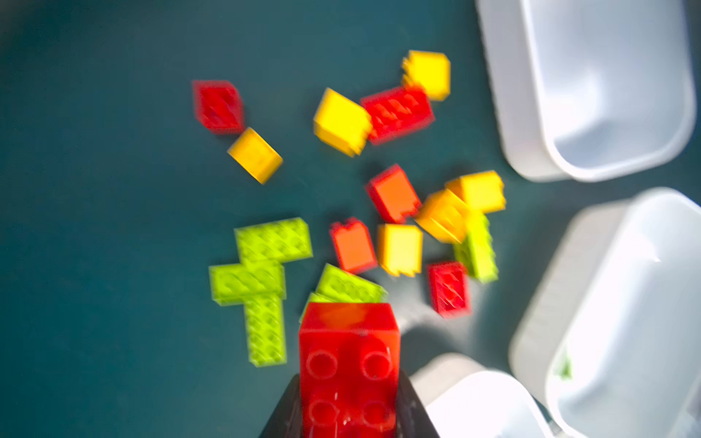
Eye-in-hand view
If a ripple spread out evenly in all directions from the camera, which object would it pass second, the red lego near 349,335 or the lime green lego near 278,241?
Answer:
the lime green lego
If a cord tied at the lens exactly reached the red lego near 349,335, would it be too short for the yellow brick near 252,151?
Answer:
yes
